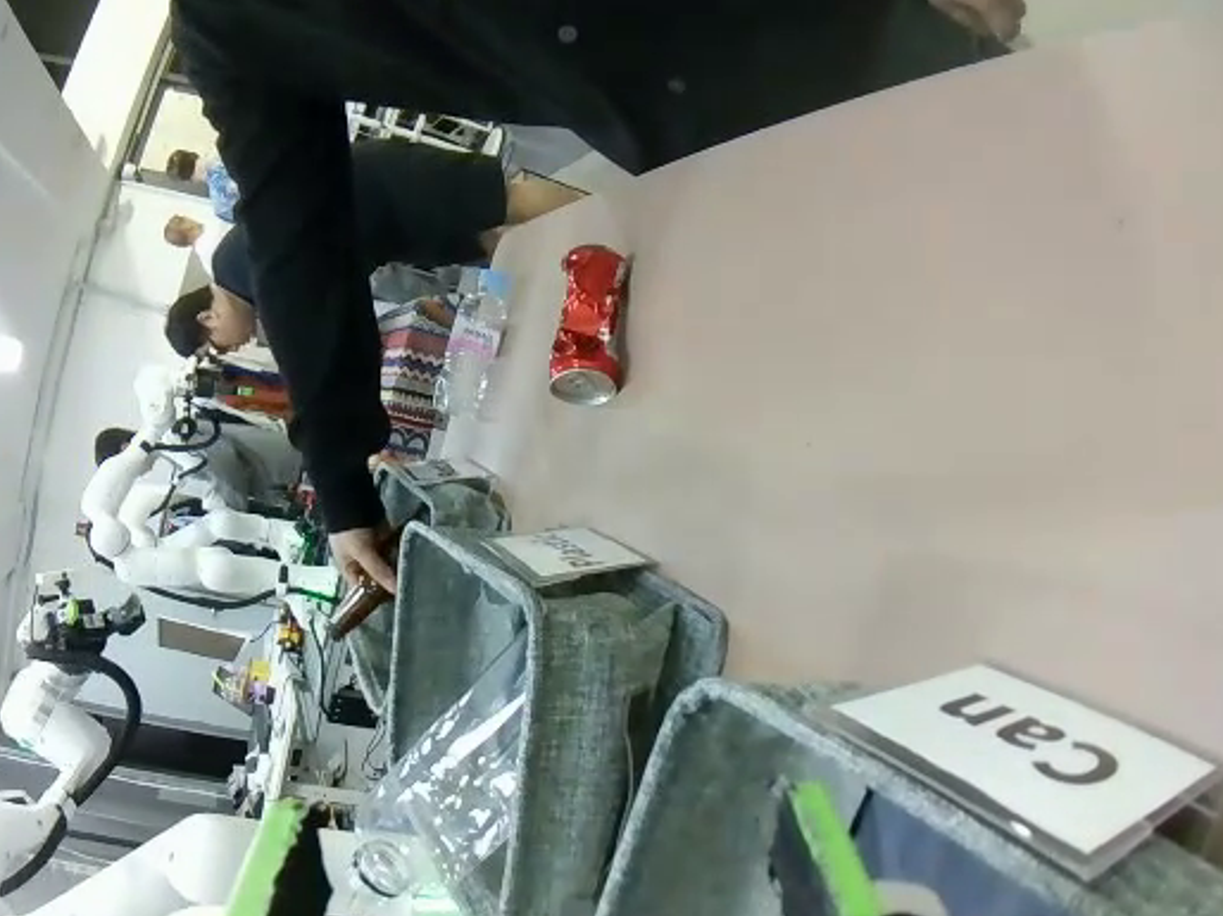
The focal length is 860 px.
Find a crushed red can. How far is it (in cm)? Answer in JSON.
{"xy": [586, 362], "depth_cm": 62.1}
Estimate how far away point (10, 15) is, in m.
2.551
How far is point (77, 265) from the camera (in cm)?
472.0
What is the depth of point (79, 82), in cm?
435.1
